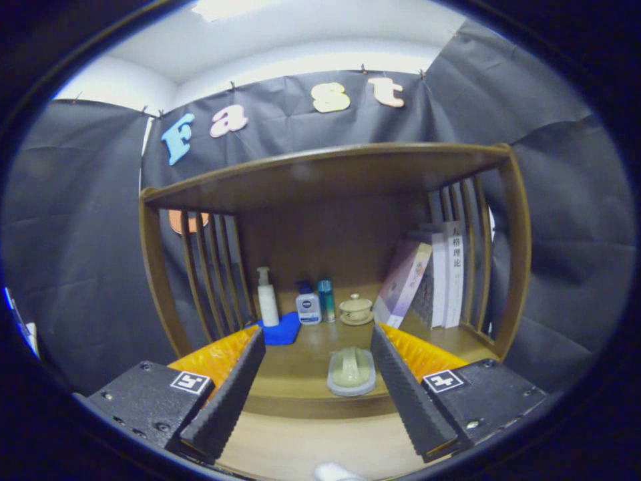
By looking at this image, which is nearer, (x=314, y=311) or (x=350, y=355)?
(x=350, y=355)

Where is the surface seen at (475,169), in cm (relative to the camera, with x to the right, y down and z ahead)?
(26.1, -13.9, 27.1)

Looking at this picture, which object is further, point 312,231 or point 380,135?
point 380,135

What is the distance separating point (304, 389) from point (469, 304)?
35.9cm

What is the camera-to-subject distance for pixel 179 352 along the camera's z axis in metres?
0.238

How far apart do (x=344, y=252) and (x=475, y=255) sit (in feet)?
1.027

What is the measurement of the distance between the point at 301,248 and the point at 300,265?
52mm

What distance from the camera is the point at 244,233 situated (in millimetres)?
557

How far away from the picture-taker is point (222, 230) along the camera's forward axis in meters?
0.473

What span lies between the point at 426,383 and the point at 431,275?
14.56 inches

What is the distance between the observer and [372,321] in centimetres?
50.0

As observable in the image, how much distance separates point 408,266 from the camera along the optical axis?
41.1cm

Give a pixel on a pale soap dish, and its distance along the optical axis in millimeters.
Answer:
(351, 371), 259 millimeters

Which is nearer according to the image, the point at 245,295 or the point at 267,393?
the point at 267,393

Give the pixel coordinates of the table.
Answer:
(314, 441)

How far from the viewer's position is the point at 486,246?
11.49 inches

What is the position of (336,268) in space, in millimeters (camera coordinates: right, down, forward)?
(40, 81, 545)

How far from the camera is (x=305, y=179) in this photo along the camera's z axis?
0.296 meters

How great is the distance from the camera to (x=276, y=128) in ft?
2.927
